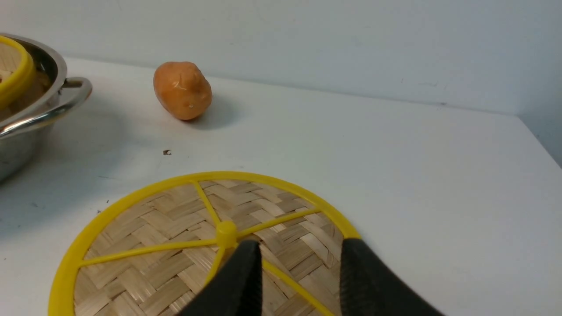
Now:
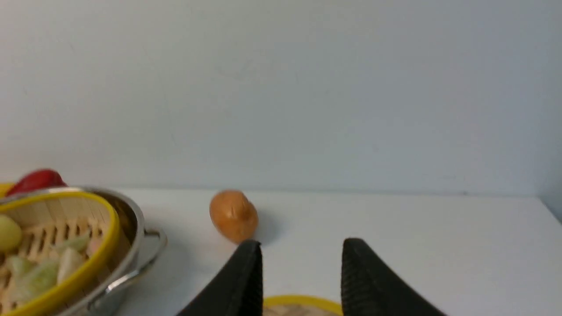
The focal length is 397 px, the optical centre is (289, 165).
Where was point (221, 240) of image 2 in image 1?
[166, 117]
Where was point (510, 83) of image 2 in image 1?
out of view
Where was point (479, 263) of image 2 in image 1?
[450, 168]
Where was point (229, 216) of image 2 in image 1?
[176, 85]
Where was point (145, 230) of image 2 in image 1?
[66, 80]
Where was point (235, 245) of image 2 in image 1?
[182, 124]
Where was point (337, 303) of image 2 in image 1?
[292, 189]
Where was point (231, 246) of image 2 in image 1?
[177, 124]
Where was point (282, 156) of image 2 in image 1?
[248, 36]
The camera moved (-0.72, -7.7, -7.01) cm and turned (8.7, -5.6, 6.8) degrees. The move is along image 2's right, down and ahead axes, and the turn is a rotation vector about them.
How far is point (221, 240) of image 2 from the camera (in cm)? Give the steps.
Match in image 1: (166, 117)
Lens distortion: small
Without the rotation = (166, 117) rotated by (-8.7, 5.6, -6.8) degrees = (207, 190)
Disparity in y = 190 − 240 = -50 px
Pixels from centre = 190 − 165 = 25 px
Depth = (focal length × move down − pixels from centre × move ahead) ÷ disparity = (397 × (-7.7) − 25 × (-7.01)) ÷ (-50) = (-3056.9 − (-175.25)) ÷ (-50) = -2881.65 ÷ (-50) = 57.6 cm
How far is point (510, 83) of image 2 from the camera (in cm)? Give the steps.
Match in image 1: out of view, so can't triangulate
Depth by eye ≈ 55.9 cm
